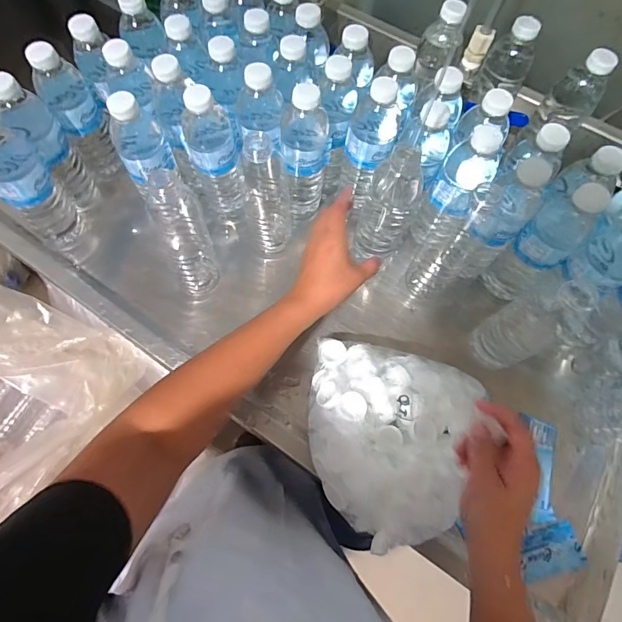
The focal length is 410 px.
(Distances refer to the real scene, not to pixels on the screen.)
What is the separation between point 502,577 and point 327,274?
308 millimetres

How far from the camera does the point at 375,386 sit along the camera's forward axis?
1.569 ft

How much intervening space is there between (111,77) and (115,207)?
0.208 m

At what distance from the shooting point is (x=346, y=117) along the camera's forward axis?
52.4 cm

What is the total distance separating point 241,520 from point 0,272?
144.6 centimetres

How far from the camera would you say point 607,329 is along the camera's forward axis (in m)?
0.551

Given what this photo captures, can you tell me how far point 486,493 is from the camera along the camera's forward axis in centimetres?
34.4

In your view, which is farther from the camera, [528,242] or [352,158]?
[352,158]

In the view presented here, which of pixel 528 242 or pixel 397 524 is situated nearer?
pixel 397 524

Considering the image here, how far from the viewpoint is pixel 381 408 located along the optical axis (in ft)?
1.588

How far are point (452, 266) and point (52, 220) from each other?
0.562 meters

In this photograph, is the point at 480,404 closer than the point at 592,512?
Yes

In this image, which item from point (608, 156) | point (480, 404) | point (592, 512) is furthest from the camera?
point (592, 512)

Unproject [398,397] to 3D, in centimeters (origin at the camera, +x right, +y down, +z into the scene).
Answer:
(10.2, 10.0, 48.2)

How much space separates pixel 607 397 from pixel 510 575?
0.331 metres

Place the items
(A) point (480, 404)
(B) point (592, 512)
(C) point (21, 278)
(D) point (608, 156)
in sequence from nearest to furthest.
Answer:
(A) point (480, 404) → (D) point (608, 156) → (B) point (592, 512) → (C) point (21, 278)

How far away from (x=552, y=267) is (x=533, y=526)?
30.4cm

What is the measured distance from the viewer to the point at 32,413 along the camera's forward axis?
897 mm

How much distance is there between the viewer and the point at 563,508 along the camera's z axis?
496 mm

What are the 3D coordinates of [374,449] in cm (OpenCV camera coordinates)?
(6.7, 14.8, 44.3)

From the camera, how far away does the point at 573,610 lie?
0.460 metres

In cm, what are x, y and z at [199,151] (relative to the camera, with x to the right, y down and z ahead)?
(-13.9, -19.8, 49.5)

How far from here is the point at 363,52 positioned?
501 mm
